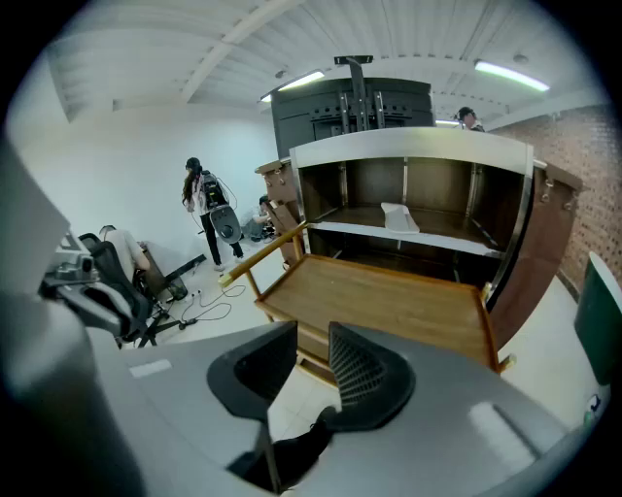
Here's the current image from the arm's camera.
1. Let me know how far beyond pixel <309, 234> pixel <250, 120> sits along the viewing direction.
Relative to the camera, pixel <250, 120> is deeper than pixel <309, 234> by 64.6 inches.
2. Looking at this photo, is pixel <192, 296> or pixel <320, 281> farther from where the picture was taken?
Comparing pixel <320, 281> and pixel <192, 296>, the more distant object is pixel <192, 296>.
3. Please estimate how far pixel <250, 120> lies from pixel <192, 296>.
In the real scene, pixel <250, 120> and pixel <192, 296> are separated by 131.3 inches, point to point.
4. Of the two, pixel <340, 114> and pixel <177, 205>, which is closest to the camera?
When pixel <340, 114> and pixel <177, 205> are compared by distance to the camera, the closer is pixel <340, 114>.
